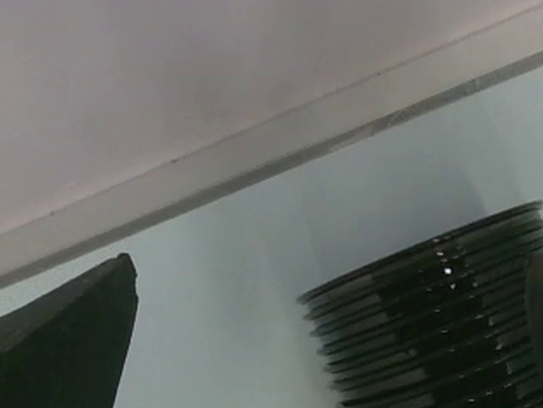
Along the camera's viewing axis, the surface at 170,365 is thirty centimetres out.
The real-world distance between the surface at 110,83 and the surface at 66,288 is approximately fifteen centimetres.
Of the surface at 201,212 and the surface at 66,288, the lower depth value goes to the surface at 66,288.
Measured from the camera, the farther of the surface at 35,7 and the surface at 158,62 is the surface at 158,62.
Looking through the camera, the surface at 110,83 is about twenty-six centimetres away.
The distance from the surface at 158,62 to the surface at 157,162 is eight centimetres.
